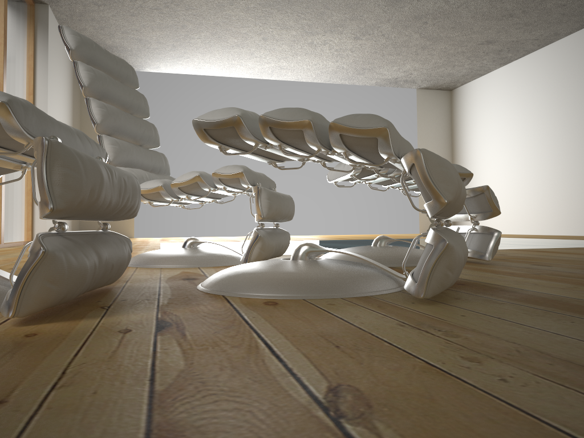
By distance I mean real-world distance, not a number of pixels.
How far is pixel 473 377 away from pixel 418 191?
1.95 metres

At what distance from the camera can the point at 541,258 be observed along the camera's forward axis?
86.8 inches

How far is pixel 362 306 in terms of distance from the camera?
96cm

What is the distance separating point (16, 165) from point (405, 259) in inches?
35.6

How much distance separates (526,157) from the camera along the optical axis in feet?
22.6

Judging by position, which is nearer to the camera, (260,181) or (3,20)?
(260,181)

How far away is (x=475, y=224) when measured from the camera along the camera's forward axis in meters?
2.03

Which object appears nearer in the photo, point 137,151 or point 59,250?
point 59,250

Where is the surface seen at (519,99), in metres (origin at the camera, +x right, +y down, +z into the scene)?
(3.17, -1.45, 7.04)

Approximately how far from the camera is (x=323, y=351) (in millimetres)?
620

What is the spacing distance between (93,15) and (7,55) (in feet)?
4.62

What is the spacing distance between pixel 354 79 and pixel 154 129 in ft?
19.7

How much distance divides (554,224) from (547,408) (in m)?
6.76

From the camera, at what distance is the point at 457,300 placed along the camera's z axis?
3.36 ft

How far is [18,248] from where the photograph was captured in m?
3.97

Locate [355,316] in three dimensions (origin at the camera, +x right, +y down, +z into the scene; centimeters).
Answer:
(11, 19, 85)

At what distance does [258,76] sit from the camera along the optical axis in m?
7.76

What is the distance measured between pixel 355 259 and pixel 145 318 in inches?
46.0

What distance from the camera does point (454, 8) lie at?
538cm

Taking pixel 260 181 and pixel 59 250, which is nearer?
pixel 59 250

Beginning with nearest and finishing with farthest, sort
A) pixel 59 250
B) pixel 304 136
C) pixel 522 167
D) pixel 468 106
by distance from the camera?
pixel 59 250, pixel 304 136, pixel 522 167, pixel 468 106

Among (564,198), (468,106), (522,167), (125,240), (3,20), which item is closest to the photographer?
(125,240)

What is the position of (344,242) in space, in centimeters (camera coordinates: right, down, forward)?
(48, 35, 464)
